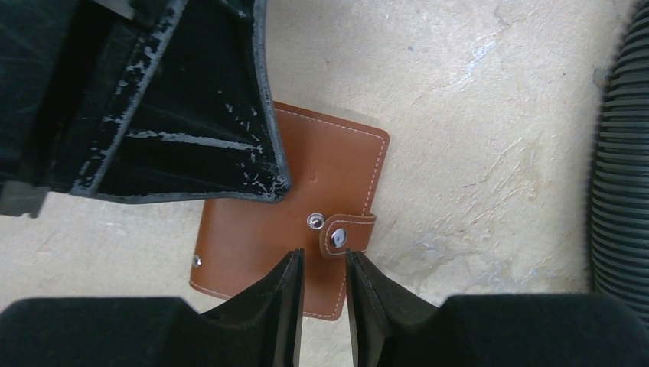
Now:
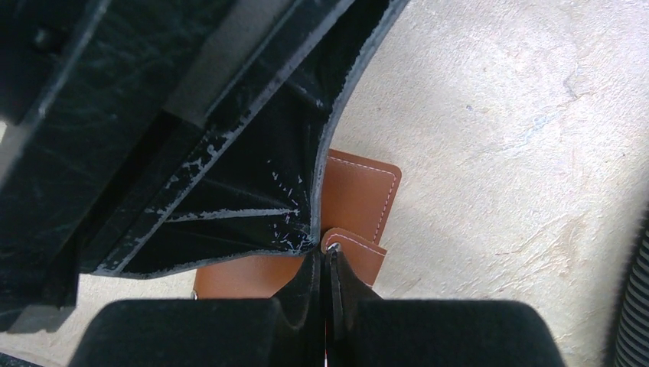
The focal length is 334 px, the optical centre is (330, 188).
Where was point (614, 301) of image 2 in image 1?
[584, 218]
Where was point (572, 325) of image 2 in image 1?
[550, 247]
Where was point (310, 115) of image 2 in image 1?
[234, 33]
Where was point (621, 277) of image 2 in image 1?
[585, 193]
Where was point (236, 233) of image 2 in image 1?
[201, 173]
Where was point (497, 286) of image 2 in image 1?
[471, 218]
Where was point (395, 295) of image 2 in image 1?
[375, 240]
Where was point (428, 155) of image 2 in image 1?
[380, 99]
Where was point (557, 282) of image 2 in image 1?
[527, 206]
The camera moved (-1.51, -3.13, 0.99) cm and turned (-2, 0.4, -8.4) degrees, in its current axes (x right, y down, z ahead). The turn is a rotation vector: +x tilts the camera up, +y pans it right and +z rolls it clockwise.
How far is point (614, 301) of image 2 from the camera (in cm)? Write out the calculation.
Same point in image 1: (584, 218)
Lens distortion: small
Corrected for the turn = (584, 218) rotated by (2, -0.4, 8.4) degrees = (573, 242)
Shift in y = 242 − 301 = -59 px
Pixels from centre = 242 − 188 = 54 px
Depth = (focal length × move down − pixels from centre × move ahead) / shift = (334 × (-3.13) − 54 × 0.99) / (-59) = (-1045.42 − 53.46) / (-59) = -1098.88 / (-59) = 18.6 cm
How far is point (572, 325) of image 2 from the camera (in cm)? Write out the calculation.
Same point in image 1: (550, 247)
Lens distortion: small
Corrected for the turn = (550, 247) rotated by (2, -0.4, 8.4) degrees = (535, 266)
Shift in y = 266 − 325 = -59 px
Pixels from centre = 266 − 188 = 78 px
Depth = (focal length × move down − pixels from centre × move ahead) / shift = (334 × (-3.13) − 78 × 0.99) / (-59) = (-1045.42 − 77.22) / (-59) = -1122.64 / (-59) = 19.0 cm
